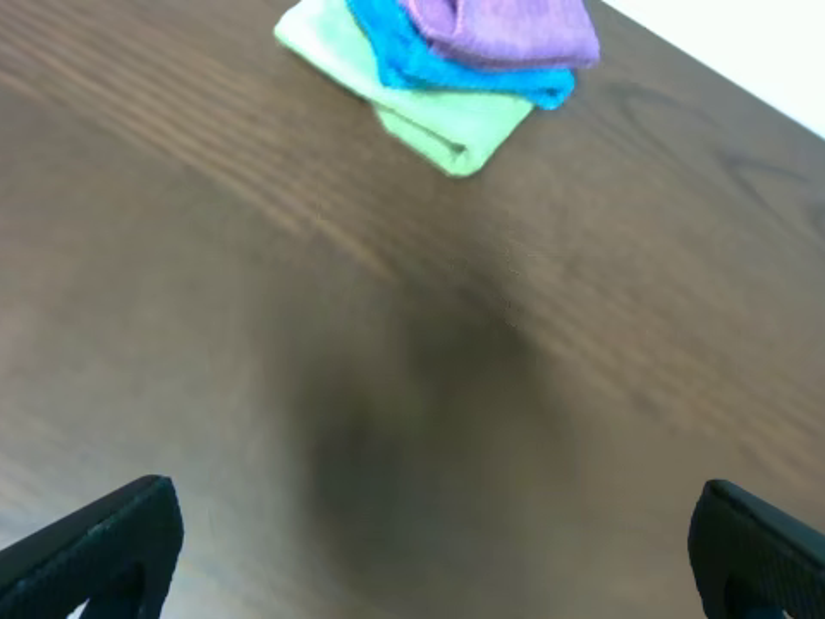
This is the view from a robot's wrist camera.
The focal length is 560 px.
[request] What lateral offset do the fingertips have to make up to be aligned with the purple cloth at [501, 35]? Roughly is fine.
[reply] right by 0.04 m
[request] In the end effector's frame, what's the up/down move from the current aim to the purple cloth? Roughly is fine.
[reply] up by 0.07 m
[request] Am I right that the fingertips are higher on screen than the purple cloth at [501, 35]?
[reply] no
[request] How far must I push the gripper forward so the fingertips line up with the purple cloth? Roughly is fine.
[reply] 0.29 m
